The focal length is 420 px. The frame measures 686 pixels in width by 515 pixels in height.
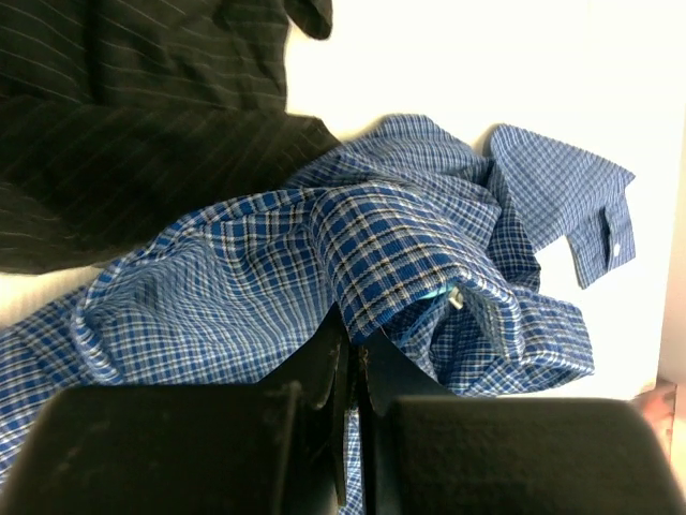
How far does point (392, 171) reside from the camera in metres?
0.286

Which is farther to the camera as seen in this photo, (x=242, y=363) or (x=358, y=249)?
(x=242, y=363)

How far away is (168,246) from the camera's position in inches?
7.57

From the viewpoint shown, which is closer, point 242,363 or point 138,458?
point 138,458

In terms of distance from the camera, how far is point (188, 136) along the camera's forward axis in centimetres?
26.9

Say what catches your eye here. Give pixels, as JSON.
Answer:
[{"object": "light-blue neck label", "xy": [434, 293]}]

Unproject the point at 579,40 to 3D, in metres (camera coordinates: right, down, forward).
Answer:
(0.252, -0.237, 0.451)

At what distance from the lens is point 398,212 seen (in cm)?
12.4

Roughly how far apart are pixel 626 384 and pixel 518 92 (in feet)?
1.410

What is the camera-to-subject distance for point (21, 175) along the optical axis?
0.225 meters

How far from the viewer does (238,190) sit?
0.286 metres

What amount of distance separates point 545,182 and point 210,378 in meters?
0.360

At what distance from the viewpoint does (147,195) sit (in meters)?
0.260

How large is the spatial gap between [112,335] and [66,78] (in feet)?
0.485

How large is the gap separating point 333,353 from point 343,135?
0.265 m

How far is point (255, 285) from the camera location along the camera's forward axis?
21.8 centimetres

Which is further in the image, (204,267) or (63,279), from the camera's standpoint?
(63,279)

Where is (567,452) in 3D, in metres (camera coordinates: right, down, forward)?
(0.016, 0.014, 0.031)
